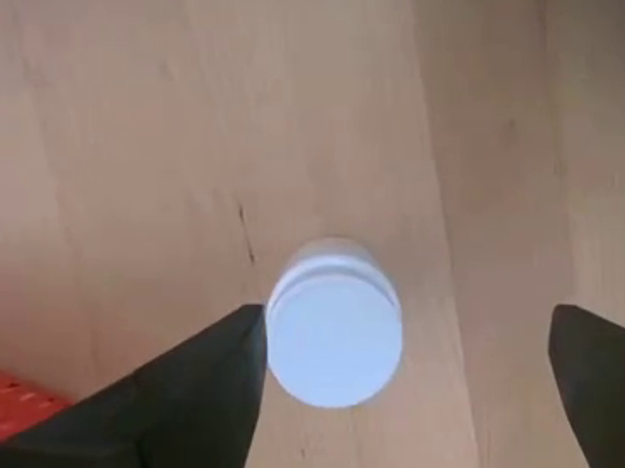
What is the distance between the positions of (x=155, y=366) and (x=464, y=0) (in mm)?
175

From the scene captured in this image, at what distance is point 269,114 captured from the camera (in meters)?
0.202

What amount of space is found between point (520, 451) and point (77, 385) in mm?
173

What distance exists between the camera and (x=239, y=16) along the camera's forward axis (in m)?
0.199

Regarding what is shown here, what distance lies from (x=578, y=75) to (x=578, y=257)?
0.224ft

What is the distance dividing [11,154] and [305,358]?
0.137m

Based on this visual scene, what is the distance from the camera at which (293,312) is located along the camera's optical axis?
0.456 feet

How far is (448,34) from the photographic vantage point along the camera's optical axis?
19.8 centimetres

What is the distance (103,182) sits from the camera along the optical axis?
20.4cm

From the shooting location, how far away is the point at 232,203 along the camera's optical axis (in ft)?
0.671

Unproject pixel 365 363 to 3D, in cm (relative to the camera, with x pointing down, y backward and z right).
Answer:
(3.3, -13.7, 1.3)

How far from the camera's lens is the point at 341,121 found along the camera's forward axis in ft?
0.661

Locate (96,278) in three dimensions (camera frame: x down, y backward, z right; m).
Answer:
(0.016, -0.207, -0.079)

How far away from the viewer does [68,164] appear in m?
0.204

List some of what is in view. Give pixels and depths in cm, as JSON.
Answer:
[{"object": "white pill bottle", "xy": [334, 346], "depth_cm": 13.8}]
